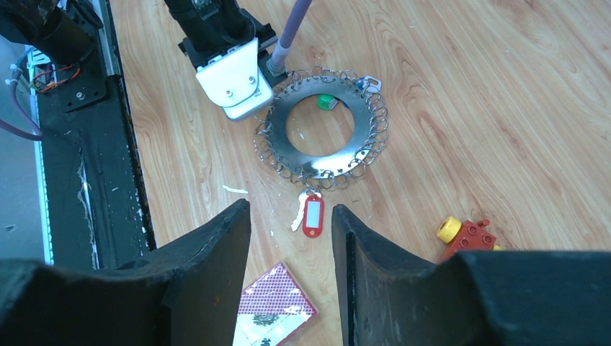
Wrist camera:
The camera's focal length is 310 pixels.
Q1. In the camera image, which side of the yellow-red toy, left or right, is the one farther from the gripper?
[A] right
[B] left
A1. A

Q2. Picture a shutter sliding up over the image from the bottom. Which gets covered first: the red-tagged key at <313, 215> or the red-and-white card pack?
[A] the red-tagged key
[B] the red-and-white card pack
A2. B

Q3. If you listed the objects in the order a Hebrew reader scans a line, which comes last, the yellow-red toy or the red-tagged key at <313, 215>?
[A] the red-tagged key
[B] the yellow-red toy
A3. A

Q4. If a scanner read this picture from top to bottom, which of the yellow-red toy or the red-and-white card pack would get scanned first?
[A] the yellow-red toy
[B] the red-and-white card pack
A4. A

